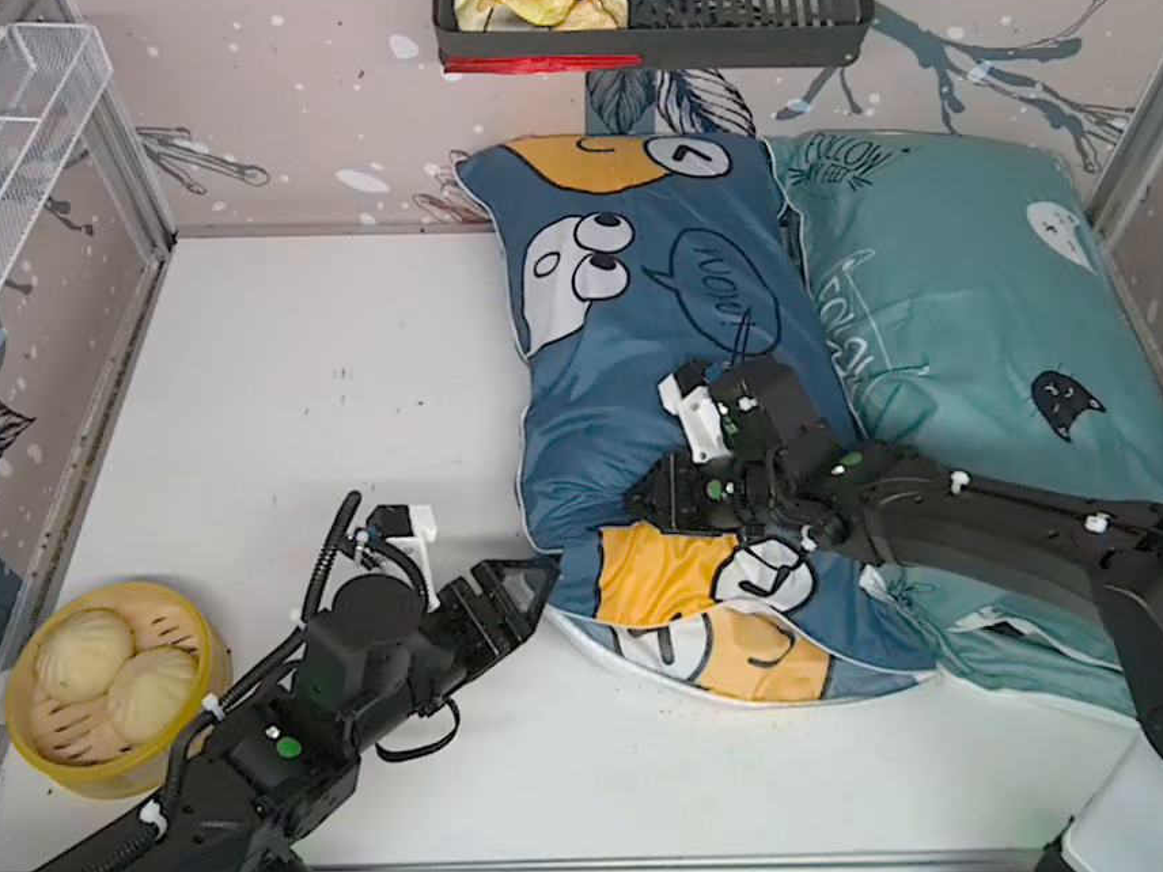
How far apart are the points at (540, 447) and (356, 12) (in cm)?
50.6
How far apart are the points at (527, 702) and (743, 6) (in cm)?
74.6
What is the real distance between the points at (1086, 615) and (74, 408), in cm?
103.1
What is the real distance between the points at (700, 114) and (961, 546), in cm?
70.0
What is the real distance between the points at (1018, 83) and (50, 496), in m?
1.166
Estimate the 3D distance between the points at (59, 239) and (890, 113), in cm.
95.6
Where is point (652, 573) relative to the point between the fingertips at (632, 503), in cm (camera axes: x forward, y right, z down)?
-4.1, 1.5, 5.3
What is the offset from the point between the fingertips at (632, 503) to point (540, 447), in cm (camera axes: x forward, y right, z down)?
4.0, -8.5, -4.5
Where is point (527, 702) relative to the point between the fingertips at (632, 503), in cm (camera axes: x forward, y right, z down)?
-2.9, -9.3, 16.9
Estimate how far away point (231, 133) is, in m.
1.172
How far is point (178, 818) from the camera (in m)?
0.551
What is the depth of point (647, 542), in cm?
86.1
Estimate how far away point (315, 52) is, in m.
1.099
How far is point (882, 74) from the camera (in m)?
1.126
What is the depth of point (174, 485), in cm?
102.1
